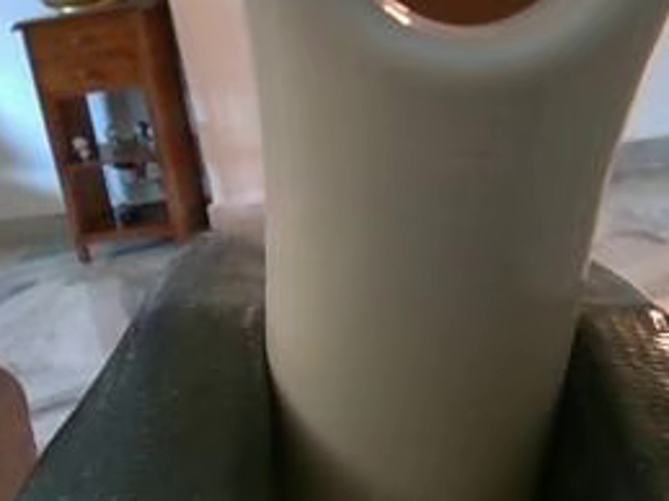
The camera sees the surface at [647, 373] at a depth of 72 mm.
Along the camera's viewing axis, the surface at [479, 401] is 66 mm out.
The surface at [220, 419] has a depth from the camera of 67 mm.
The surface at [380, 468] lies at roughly 69 mm from the camera.
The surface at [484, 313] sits 63 mm from the camera.
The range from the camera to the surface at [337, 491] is 71 mm.
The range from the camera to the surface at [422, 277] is 62 mm.
